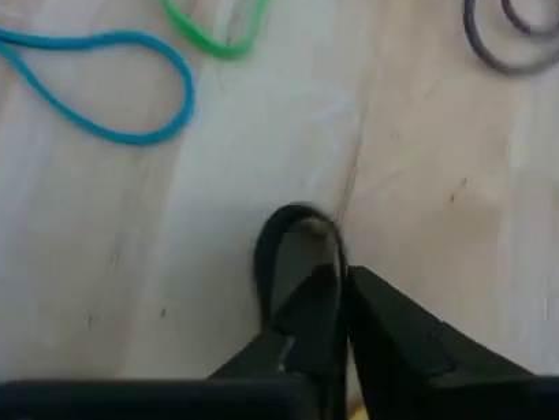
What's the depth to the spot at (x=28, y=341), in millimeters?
106mm
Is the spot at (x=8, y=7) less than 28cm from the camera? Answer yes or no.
Yes
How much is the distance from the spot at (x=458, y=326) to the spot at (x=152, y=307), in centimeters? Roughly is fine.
8cm
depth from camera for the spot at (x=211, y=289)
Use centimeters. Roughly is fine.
11cm
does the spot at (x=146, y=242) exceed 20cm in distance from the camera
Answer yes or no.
No
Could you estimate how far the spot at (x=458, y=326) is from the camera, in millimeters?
115mm
